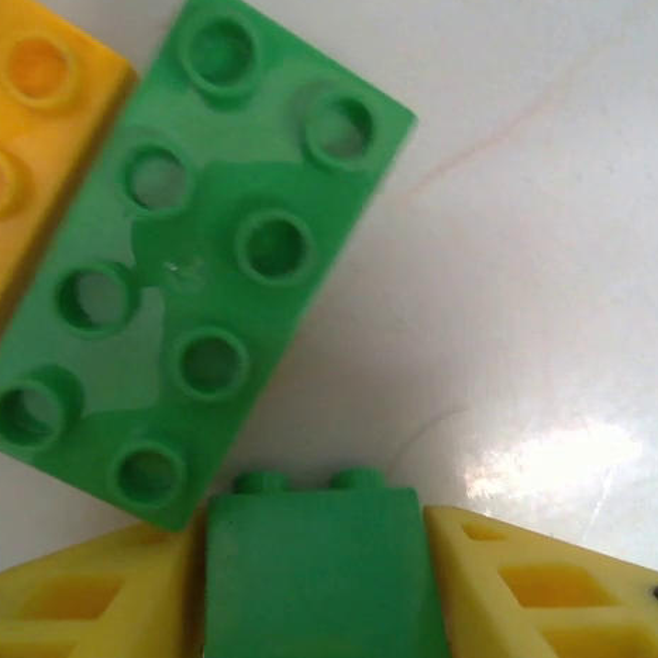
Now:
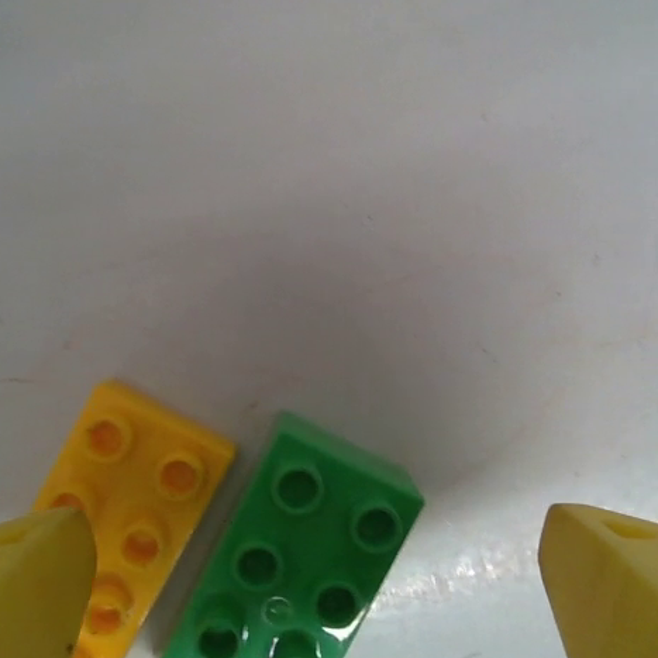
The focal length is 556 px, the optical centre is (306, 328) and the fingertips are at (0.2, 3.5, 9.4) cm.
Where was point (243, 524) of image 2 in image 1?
[133, 112]
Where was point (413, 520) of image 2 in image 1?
[403, 136]
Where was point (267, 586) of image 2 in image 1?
[169, 211]
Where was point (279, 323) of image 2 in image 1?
out of view
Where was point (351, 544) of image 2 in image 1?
[304, 149]
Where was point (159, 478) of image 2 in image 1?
[7, 63]
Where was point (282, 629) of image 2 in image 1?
[193, 290]
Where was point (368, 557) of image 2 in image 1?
[331, 174]
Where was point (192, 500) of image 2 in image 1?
[61, 113]
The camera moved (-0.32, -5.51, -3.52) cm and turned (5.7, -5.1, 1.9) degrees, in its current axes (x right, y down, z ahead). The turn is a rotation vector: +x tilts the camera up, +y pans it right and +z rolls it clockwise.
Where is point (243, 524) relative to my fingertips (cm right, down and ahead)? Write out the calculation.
In image 1: (133, 112)
Lens distortion: small
With the camera's turn undone = (133, 112) rotated by (-5.7, 5.1, -1.9) degrees = (185, 182)
Shift in y = 182 − 524 = -342 px
Pixels from centre = 182 − 328 = -146 px
Depth = (focal length × move down − pixels from centre × move ahead) ÷ shift = (556 × (-5.51) − (-146) × (-3.52)) ÷ (-342) = (-3063.56 − 513.92) ÷ (-342) = -3577.48 ÷ (-342) = 10.5 cm
Right of the camera = (x − centre x) × depth ÷ focal length = (243 − 306) × 10.5 ÷ 556 = -1.2 cm
Down from the camera = (y − centre y) × depth ÷ focal length = (524 − 328) × 10.5 ÷ 556 = 3.7 cm
Offset = (right, down, depth) − fingertips = (-1.2, 3.7, 10.5) − (0.2, 3.5, 9.4) = (-1.4, 0.2, 1.1) cm
Would closing now pinch that exact spot? maybe
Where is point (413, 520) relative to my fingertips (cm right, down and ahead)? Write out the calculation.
In image 1: (403, 136)
Lens distortion: small
With the camera's turn undone = (403, 136) rotated by (-5.7, 5.1, -1.9) degrees = (446, 189)
Shift in y = 189 − 520 = -331 px
Pixels from centre = 189 − 328 = -139 px
Depth = (focal length × move down − pixels from centre × move ahead) ÷ shift = (556 × (-5.51) − (-139) × (-3.52)) ÷ (-331) = (-3063.56 − 489.28) ÷ (-331) = -3552.84 ÷ (-331) = 10.7 cm
Right of the camera = (x − centre x) × depth ÷ focal length = (413 − 306) × 10.7 ÷ 556 = 2.1 cm
Down from the camera = (y − centre y) × depth ÷ focal length = (520 − 328) × 10.7 ÷ 556 = 3.7 cm
Offset = (right, down, depth) − fingertips = (2.1, 3.7, 10.7) − (0.2, 3.5, 9.4) = (1.9, 0.2, 1.3) cm
Would closing now pinch that exact spot? maybe
